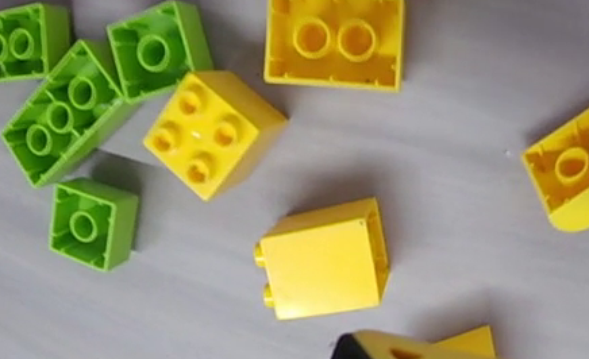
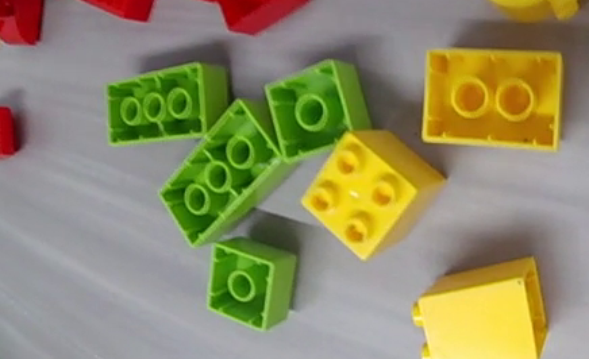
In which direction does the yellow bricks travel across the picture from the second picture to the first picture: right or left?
Left
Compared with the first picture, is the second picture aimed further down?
No
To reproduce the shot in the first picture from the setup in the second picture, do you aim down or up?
Down
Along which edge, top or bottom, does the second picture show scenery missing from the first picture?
Top
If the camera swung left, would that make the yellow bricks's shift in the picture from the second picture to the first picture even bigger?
No
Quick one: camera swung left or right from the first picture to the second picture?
Left
